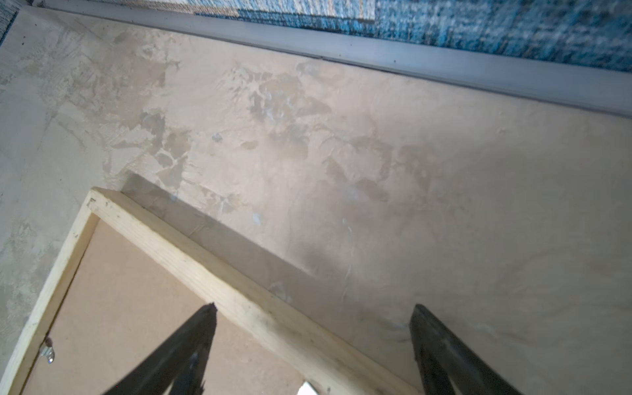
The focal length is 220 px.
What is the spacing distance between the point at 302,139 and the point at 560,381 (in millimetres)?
158

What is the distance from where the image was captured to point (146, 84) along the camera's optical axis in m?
0.209

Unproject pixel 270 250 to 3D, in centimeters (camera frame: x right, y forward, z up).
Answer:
(-2.6, 13.7, -3.2)

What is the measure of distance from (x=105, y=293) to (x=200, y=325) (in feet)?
0.495

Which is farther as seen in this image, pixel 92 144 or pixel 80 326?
pixel 92 144

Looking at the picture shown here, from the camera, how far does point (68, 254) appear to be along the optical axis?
0.597 feet

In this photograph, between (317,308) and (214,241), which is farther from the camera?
(214,241)

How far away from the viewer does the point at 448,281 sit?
0.347 ft

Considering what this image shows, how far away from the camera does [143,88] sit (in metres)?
0.210

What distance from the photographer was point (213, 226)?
0.154 metres

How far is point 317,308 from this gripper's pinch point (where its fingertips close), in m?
0.029

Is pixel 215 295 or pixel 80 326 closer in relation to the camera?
pixel 215 295

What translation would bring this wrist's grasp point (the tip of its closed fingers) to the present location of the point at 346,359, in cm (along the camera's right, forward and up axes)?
(1.7, 0.9, -2.1)

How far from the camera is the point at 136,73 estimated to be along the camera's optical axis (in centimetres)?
21.8

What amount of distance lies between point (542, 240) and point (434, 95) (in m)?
0.083

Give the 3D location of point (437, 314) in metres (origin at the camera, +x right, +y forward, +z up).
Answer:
(0.059, 0.105, -0.053)

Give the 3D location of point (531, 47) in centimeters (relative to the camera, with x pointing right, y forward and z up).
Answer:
(12.7, 12.8, 8.0)

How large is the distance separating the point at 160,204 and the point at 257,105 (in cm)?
10.4

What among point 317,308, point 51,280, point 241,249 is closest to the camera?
point 317,308

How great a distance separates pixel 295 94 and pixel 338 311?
13.1cm

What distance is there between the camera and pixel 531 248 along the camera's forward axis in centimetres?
9.9

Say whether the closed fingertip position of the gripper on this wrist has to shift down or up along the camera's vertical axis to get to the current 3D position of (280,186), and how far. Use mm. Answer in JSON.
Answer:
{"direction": "up", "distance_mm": 56}

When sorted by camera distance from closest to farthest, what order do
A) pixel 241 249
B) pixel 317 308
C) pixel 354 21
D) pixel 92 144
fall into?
pixel 317 308
pixel 241 249
pixel 354 21
pixel 92 144

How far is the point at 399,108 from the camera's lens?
0.425 ft

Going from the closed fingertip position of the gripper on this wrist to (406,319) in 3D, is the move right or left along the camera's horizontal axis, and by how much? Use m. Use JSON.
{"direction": "right", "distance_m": 0.047}

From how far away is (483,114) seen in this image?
0.116m
